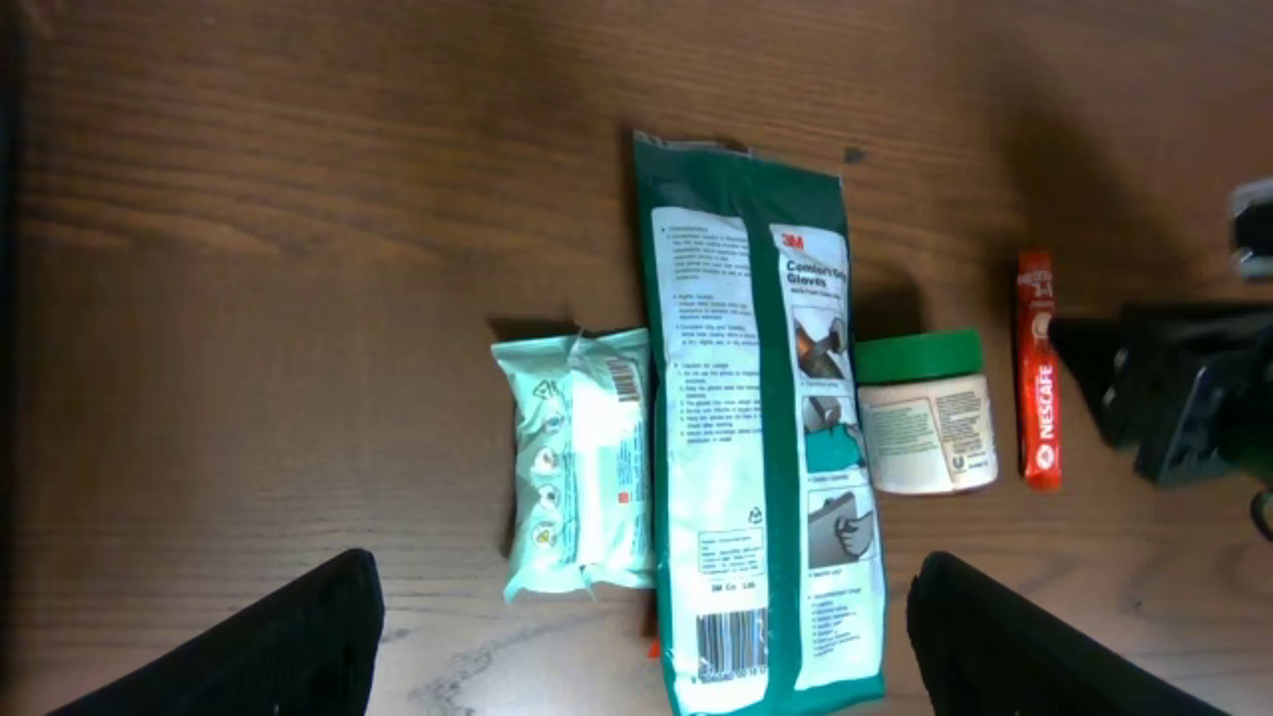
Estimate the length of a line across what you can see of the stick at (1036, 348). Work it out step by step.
True size: about 15.0 cm
Edge pixels: (1034, 251), (1041, 487)
Apparent size = sqrt((1041 - 1034)^2 + (487 - 251)^2) = 236 px
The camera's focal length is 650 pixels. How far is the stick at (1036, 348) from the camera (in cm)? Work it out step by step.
Distance = focal length * true size / apparent size = 650 * 15.0 / 236 = 41.3 cm
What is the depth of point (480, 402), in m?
0.322
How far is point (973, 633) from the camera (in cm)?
7.8
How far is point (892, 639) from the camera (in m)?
0.377
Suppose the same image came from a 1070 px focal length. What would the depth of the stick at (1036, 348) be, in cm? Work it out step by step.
Distance = focal length * true size / apparent size = 1070 * 15.0 / 236 = 68.0 cm
